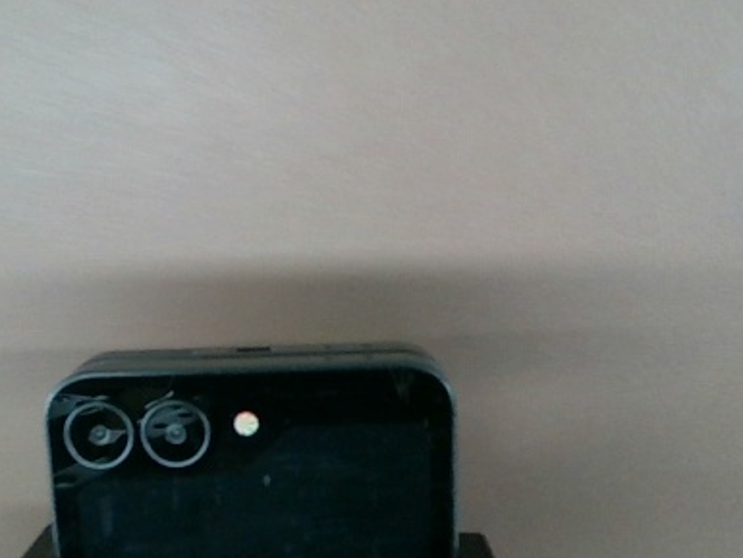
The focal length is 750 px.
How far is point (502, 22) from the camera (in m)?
0.186
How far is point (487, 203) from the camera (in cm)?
19.1
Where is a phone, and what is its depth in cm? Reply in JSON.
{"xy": [257, 528], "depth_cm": 13.4}
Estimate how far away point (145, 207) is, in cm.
18.5
